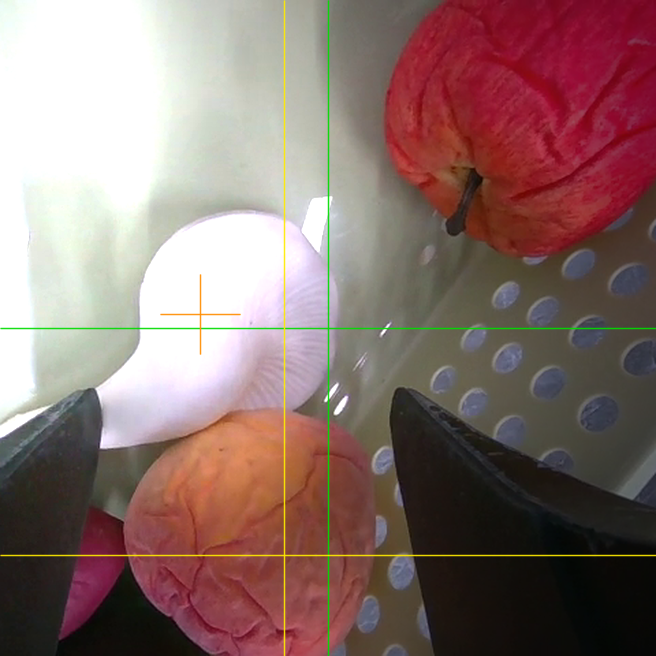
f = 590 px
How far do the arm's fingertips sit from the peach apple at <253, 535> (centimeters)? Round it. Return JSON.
{"result_cm": 3}

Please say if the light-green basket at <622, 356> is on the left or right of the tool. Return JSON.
{"result": "right"}

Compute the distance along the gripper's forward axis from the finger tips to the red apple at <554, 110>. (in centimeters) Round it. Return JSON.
{"result_cm": 2}

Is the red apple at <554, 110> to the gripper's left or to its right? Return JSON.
{"result": "right"}

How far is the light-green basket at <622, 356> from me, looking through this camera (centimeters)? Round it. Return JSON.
{"result_cm": 13}

